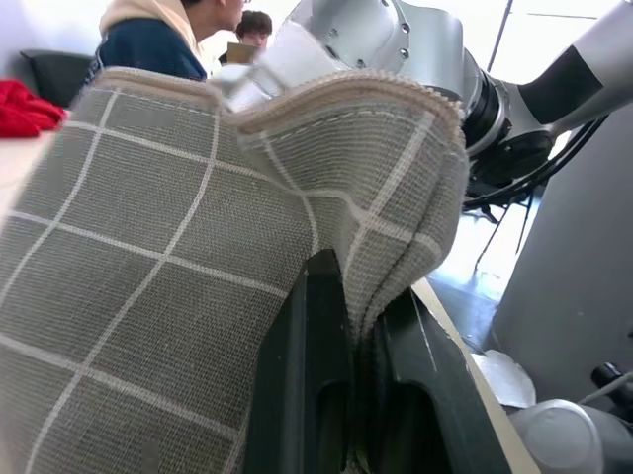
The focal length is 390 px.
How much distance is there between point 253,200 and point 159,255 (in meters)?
0.03

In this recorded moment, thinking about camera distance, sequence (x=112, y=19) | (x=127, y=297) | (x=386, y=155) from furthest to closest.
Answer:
1. (x=112, y=19)
2. (x=127, y=297)
3. (x=386, y=155)

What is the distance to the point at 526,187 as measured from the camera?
1.009 feet

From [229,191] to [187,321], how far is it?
41 millimetres

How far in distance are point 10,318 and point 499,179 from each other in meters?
0.31

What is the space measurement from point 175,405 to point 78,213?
69 mm

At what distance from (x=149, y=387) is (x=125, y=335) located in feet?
0.05

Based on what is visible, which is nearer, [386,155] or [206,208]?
[386,155]

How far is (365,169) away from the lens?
0.07 m

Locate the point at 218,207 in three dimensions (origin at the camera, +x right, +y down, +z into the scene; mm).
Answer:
(-28, -9, 113)

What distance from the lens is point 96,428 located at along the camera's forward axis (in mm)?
81

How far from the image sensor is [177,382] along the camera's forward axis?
8.5cm

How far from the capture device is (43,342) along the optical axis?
0.314 ft

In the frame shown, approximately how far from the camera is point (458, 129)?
0.07 meters

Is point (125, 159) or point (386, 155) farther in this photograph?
point (125, 159)

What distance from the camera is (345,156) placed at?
0.262 ft

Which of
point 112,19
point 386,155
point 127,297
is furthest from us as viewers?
point 112,19

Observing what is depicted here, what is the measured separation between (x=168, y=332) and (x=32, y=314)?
0.04 metres

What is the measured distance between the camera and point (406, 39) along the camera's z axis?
18.2 cm

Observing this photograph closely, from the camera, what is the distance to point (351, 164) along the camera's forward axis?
77 mm

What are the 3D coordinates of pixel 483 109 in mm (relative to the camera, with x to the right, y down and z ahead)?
(107, -83, 247)

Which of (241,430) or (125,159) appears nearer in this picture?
(241,430)

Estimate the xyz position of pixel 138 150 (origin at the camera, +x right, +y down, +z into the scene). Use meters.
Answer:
(-0.057, -0.028, 0.124)
